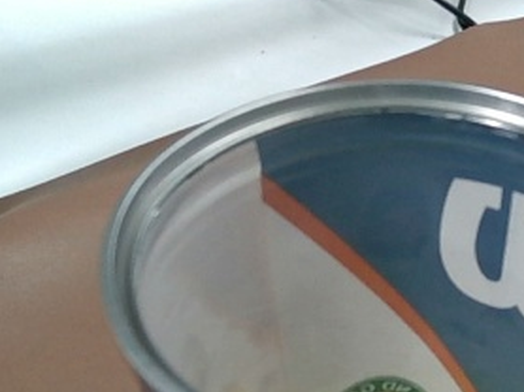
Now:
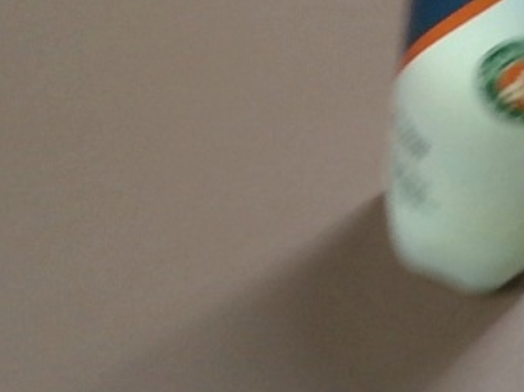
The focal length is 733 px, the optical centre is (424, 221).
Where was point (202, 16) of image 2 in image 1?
out of view
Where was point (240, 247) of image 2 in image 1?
out of view
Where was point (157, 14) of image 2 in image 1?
out of view
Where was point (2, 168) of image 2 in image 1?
out of view
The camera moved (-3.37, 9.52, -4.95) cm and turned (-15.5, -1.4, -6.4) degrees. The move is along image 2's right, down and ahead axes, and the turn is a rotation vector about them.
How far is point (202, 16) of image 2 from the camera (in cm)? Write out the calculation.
Match in image 1: out of view, so can't triangulate
Estimated depth ≈ 36.1 cm
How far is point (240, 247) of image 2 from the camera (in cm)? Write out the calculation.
Match in image 1: out of view, so can't triangulate
Estimated depth ≈ 28.8 cm
